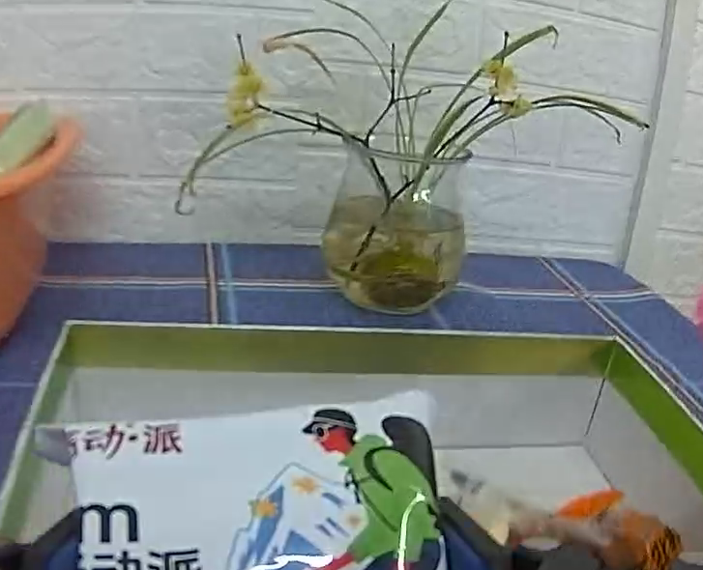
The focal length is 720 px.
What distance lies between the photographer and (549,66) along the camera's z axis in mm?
617

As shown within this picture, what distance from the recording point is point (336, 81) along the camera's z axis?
1.918ft

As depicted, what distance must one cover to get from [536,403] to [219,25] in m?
0.385

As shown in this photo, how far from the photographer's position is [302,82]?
1.903ft

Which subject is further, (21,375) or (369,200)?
(369,200)

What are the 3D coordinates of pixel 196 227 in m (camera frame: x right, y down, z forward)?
(-0.132, -0.050, 0.610)

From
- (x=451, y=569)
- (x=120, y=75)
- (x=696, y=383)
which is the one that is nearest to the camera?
(x=451, y=569)

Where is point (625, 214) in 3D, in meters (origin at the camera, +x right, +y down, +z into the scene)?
(0.277, -0.073, 0.693)

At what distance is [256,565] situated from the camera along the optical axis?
0.115 meters

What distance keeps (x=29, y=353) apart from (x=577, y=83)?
0.516 meters

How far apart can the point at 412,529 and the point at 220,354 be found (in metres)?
0.206

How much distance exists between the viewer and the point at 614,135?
657 mm

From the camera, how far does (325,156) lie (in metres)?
0.610

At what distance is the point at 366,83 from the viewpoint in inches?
23.24

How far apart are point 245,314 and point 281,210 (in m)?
0.153

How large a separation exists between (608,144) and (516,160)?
0.100 meters

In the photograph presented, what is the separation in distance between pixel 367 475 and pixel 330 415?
16 mm

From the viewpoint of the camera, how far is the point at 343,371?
1.093 feet

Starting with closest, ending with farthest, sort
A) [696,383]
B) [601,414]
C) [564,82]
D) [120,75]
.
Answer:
[601,414], [696,383], [120,75], [564,82]

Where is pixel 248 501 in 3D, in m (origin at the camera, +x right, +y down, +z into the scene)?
(-0.018, 0.038, 0.123)

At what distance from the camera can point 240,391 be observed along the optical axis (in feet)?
1.075

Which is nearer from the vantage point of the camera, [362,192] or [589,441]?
[589,441]

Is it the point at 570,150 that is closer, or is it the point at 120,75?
the point at 120,75
